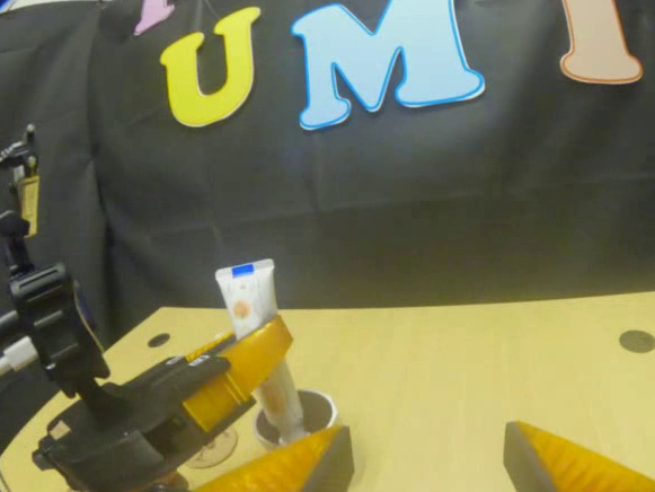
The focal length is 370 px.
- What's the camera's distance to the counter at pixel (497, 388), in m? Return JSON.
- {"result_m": 0.360}
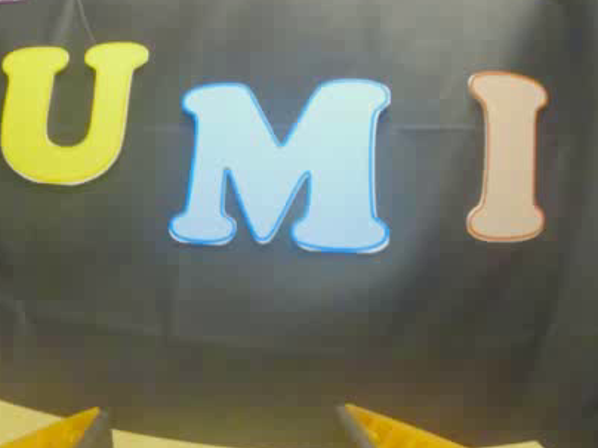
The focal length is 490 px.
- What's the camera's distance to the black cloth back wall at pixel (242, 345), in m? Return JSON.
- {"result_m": 0.751}
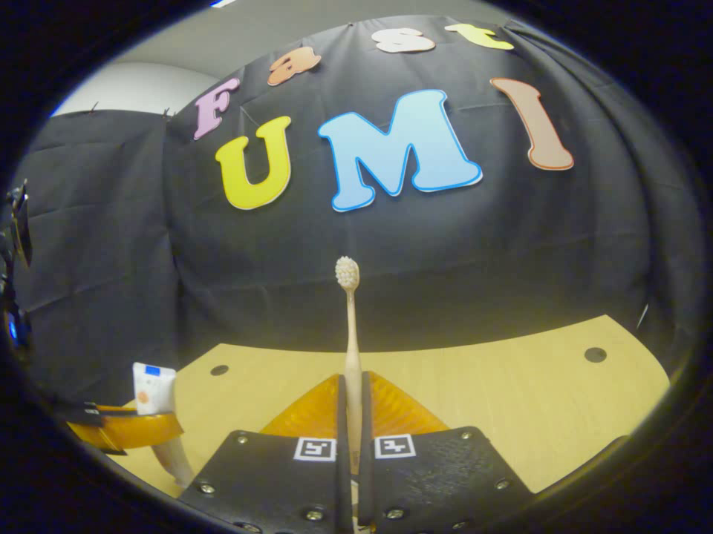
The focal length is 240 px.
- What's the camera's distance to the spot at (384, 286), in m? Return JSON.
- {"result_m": 0.560}
